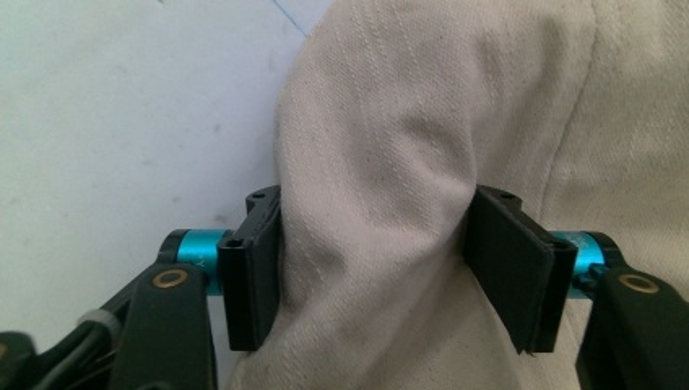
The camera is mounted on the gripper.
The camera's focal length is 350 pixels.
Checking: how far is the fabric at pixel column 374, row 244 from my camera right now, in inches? About 3.1 inches
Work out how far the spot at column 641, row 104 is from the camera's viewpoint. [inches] About 3.7 inches
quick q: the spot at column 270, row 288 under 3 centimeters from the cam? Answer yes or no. No
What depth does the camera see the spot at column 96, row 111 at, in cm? About 12.3 centimeters
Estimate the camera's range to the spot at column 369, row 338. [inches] About 3.2 inches
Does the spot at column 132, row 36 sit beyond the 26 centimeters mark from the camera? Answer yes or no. No
